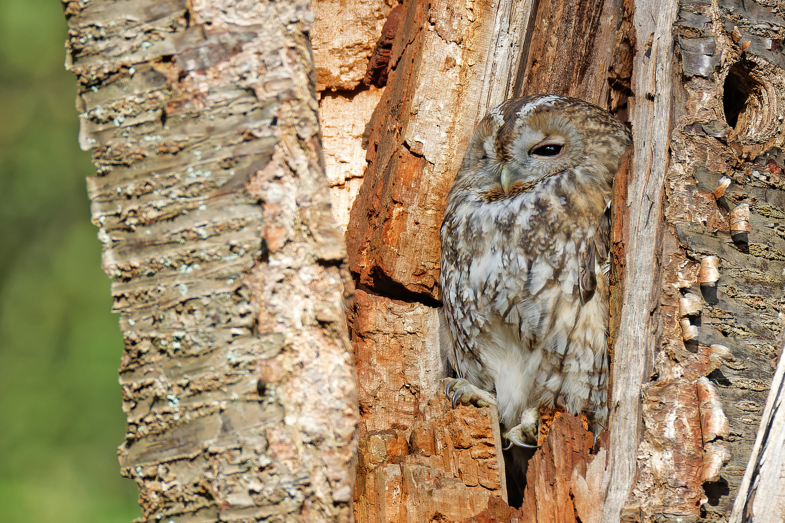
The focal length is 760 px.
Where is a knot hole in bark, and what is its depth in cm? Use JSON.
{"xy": [743, 99], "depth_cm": 69.7}
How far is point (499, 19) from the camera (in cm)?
77.8
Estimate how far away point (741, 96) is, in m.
0.701
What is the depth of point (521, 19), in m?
0.787
